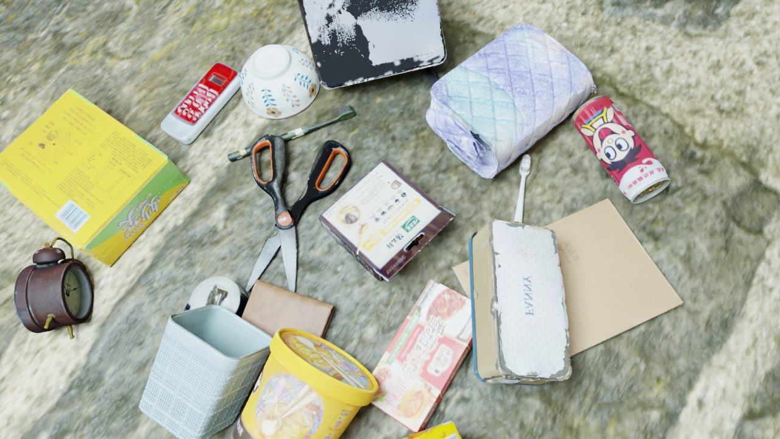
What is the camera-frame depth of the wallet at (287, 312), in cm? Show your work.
Edges: (247, 302), (326, 329)
Actual size parallel to the image plane: about 9.8 cm
Size in the image = sqrt((326 - 247)^2 + (329 - 302)^2) = 83 px
Focal length: about 560 px
Distance from the camera = focal length * actual size / size in the image = 560 * 9.8 / 83 = 66.1 cm
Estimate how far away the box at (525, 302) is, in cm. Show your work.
Edges: (515, 222), (523, 383)
Actual size parallel to the image plane: about 17.1 cm
Size in the image = sqrt((523 - 515)^2 + (383 - 222)^2) = 161 px
Distance from the camera = focal length * actual size / size in the image = 560 * 17.1 / 161 = 59.5 cm
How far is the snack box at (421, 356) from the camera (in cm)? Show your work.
Edges: (462, 294), (390, 416)
Actual size parallel to the image plane: about 15.6 cm
Size in the image = sqrt((462 - 390)^2 + (416 - 294)^2) = 142 px
Distance from the camera = focal length * actual size / size in the image = 560 * 15.6 / 142 = 61.5 cm
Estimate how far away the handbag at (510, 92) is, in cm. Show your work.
Edges: (447, 144), (565, 47)
Actual size parallel to the image plane: about 19.4 cm
Size in the image = sqrt((565 - 447)^2 + (144 - 47)^2) = 153 px
Distance from the camera = focal length * actual size / size in the image = 560 * 19.4 / 153 = 71.0 cm
